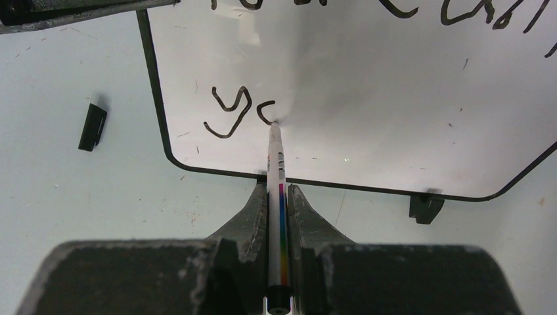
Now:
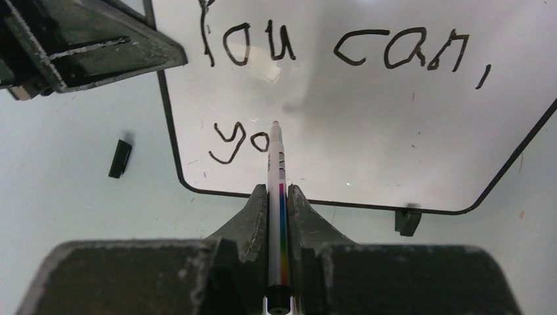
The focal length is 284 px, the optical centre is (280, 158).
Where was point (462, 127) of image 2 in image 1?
[513, 105]
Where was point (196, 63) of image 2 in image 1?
[191, 2]
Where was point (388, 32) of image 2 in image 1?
out of view
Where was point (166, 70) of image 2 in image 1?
[150, 10]
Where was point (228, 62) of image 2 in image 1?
[235, 4]
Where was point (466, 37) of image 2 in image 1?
out of view
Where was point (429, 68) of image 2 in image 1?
[495, 26]
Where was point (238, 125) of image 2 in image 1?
[242, 90]
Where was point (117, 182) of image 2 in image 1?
[90, 155]
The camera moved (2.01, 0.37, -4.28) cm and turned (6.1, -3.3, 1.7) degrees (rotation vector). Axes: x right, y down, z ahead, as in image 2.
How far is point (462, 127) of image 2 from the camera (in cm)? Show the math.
Match in image 1: (513, 105)
Lens distortion: small
With the camera's turn undone = (513, 105) rotated by (-6.1, 3.3, -1.7) degrees = (536, 127)
Shift in x = 536 - 462 = 74 px
Pixels from centre = 536 - 280 = 256 px
Depth = (focal length * move right - pixels from centre * move ahead) / shift = (284 * 2.01 - 256 * (-4.28)) / 74 = (570.84 - (-1095.68)) / 74 = 1666.52 / 74 = 22.5 cm
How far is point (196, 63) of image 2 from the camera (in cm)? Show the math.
Match in image 1: (191, 2)
Lens distortion: small
With the camera's turn undone = (191, 2) rotated by (-6.1, 3.3, -1.7) degrees = (209, 44)
Shift in y = 44 - 63 = -19 px
Pixels from centre = 44 - 158 = -114 px
Depth = (focal length * move down - pixels from centre * move ahead) / shift = (284 * 0.37 - (-114) * (-4.28)) / (-19) = (105.08 - 487.92) / (-19) = -382.84 / (-19) = 20.1 cm
